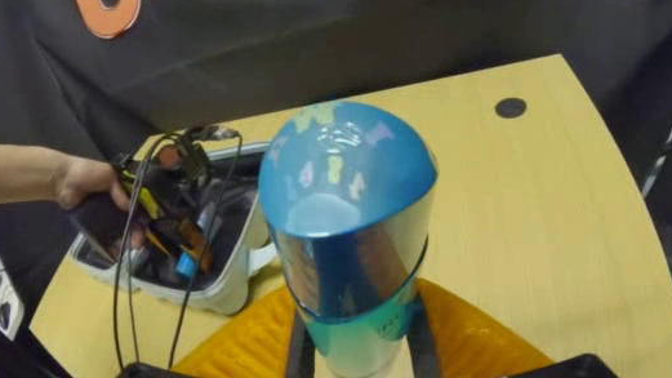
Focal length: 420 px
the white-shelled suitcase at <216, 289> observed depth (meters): 0.499
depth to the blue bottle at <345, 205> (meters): 0.075
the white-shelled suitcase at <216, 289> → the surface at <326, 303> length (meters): 0.444
